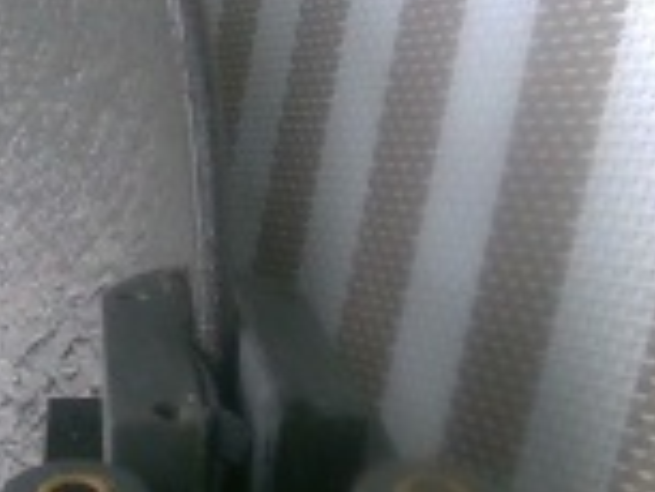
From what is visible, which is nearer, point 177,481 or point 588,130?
point 177,481

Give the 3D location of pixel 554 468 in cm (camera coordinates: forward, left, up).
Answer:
(11.2, -2.5, -2.5)

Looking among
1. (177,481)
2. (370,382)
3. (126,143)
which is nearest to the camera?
(177,481)

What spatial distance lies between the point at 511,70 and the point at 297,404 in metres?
0.061

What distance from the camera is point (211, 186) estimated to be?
116mm

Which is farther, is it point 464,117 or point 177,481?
point 464,117

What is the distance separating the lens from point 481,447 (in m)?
0.120

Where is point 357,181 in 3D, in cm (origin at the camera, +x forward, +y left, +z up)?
(14.2, -0.3, 0.9)

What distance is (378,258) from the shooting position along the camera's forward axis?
136 millimetres

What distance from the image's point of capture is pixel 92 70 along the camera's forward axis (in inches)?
6.77

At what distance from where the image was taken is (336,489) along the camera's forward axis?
0.082 metres

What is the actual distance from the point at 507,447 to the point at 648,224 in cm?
3.0

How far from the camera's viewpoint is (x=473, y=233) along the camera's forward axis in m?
0.125

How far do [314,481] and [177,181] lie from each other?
7.2 cm

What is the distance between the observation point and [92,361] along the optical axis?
166 mm

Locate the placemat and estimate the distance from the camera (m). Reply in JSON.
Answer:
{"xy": [584, 147], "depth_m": 0.116}

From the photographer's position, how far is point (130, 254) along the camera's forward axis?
159mm

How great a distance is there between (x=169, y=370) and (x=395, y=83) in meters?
0.064
